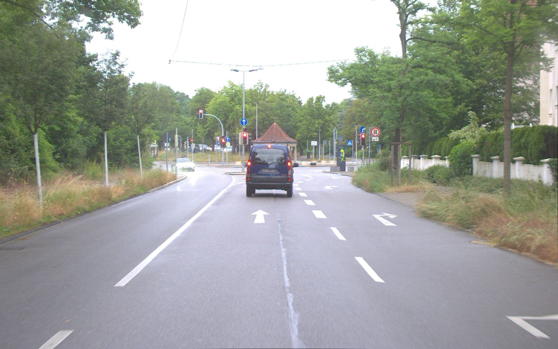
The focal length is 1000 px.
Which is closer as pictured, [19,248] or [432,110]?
[19,248]

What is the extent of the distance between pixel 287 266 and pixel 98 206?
14.9m

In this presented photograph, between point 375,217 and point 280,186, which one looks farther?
point 280,186

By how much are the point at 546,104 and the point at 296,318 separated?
54.0 metres

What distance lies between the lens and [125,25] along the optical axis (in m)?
37.0

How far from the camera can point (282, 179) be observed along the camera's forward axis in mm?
33886

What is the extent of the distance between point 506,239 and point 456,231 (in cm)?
384

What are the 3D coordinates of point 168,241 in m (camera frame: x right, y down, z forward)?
(-1.98, 1.29, 18.25)

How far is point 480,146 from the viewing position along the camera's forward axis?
154ft

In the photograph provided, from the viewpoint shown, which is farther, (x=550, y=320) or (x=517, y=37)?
(x=517, y=37)

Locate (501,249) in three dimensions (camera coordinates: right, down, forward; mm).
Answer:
(3973, 1375, 17616)

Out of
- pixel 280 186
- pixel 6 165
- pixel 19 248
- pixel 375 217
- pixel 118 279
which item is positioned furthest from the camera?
pixel 6 165

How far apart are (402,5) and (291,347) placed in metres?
37.0

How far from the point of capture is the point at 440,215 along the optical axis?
24.3m

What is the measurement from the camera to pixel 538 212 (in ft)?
69.1

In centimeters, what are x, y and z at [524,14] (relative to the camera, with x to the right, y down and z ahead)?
(534, -336, 2146)

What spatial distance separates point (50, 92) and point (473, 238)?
1073 cm

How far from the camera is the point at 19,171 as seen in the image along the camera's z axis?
136 ft

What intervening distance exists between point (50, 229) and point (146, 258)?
7045mm

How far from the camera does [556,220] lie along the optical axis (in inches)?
731

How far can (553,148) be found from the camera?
35.1 m

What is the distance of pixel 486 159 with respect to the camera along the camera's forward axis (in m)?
45.4

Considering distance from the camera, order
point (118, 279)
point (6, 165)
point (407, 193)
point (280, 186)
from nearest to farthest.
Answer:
point (118, 279)
point (280, 186)
point (407, 193)
point (6, 165)
